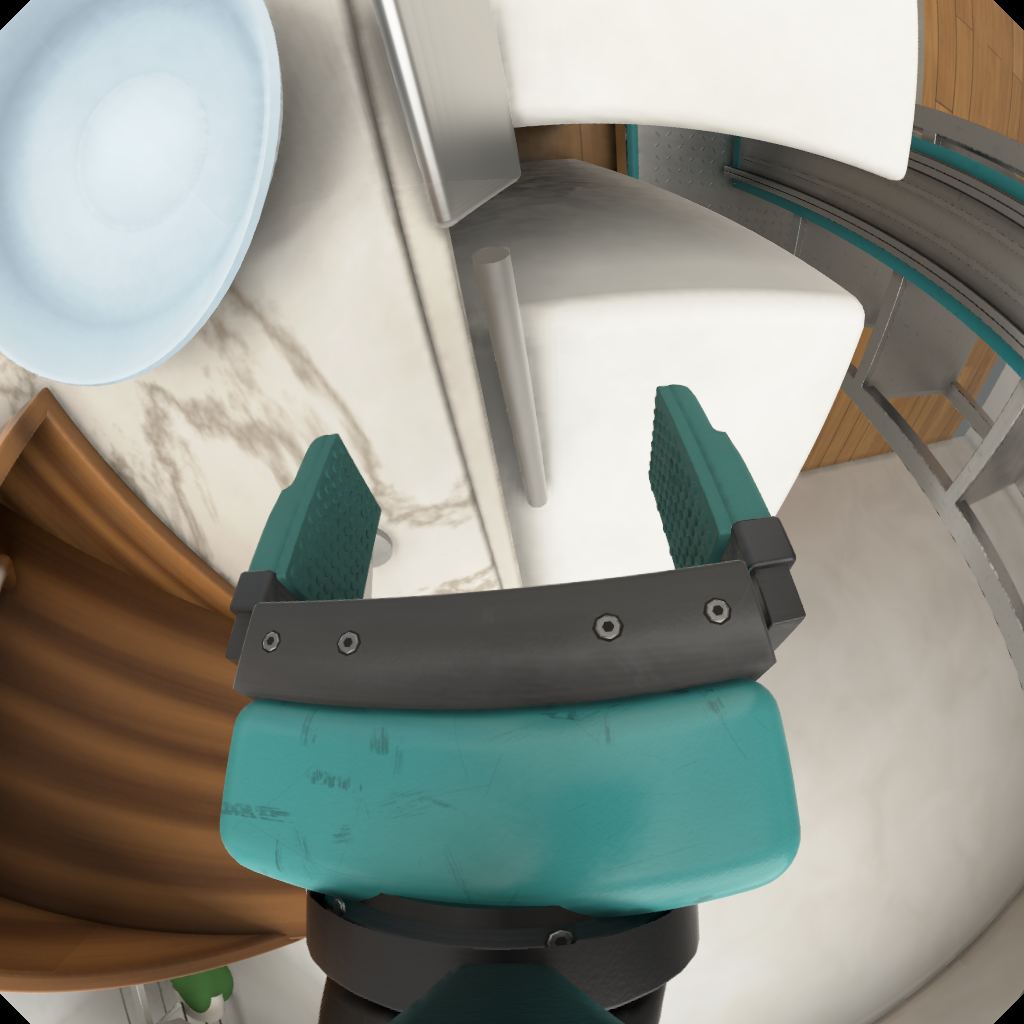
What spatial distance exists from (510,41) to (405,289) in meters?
0.116

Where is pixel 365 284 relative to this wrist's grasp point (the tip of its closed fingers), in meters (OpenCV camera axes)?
(-0.050, -0.065, 0.004)

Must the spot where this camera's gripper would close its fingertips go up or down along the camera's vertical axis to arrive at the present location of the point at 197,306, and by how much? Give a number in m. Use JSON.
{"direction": "up", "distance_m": 0.039}

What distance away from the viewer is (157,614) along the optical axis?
23.3 cm

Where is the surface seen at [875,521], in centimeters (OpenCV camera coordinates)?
(181.8, 4.8, 157.2)

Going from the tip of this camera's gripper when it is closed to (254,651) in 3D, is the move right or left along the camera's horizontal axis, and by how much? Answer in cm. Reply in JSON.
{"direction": "left", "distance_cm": 4.6}

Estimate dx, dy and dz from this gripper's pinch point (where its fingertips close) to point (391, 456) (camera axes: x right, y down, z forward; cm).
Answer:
(-5.6, -0.9, 7.3)

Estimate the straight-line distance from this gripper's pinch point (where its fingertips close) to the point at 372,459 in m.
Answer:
0.098

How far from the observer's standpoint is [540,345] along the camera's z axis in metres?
0.222

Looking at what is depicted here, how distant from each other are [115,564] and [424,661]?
1.033ft

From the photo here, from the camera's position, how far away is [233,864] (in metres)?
0.176

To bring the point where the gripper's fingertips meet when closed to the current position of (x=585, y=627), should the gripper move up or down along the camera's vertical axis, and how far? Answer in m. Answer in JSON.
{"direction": "down", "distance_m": 0.036}

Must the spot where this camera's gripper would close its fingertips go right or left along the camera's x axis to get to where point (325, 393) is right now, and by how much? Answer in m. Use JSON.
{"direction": "left", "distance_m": 0.078}

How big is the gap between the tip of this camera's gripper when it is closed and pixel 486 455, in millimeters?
84

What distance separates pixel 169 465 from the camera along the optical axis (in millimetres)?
176

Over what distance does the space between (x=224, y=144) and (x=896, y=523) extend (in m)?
2.535

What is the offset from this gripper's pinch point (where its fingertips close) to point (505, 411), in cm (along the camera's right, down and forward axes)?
(0.0, -4.3, 12.5)

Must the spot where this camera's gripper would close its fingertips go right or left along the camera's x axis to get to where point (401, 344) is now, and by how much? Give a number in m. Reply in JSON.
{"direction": "left", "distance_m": 0.041}

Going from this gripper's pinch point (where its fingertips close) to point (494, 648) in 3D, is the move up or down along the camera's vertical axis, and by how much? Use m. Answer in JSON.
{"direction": "down", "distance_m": 0.039}

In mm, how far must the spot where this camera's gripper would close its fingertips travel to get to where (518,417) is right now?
102
